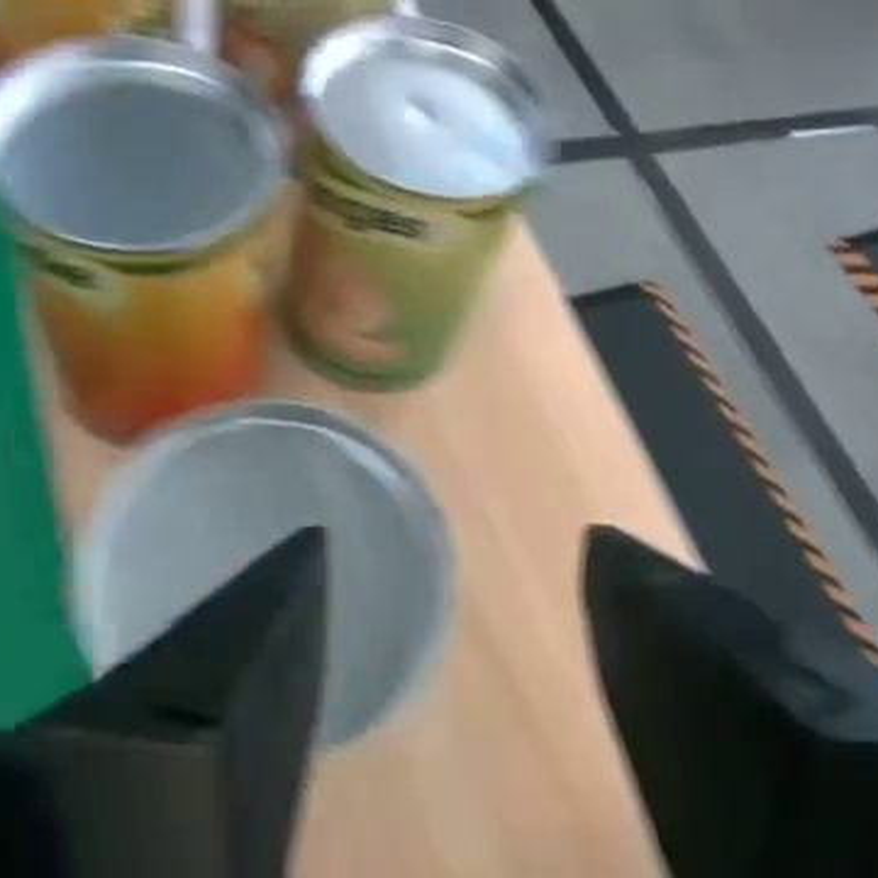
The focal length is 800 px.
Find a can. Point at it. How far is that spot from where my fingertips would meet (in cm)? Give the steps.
Where the fingertips would meet: at (476, 570), depth ~ 10.9 cm
Can: at (423, 162), depth ~ 20.5 cm
Ahead = object depth - fingertip depth = 20.5 - 10.9 = 9.6 cm
Right of the fingertips ~ -0.4 cm
Down from the fingertips ~ -8.9 cm
Straight-line distance = sqrt(ahead**2 + right**2 + down**2) = sqrt(9.6**2 + (-0.4)**2 + (-8.9)**2) = 13.1 cm
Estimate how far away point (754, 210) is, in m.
1.867
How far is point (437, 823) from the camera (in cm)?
22.3
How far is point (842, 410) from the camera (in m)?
1.622
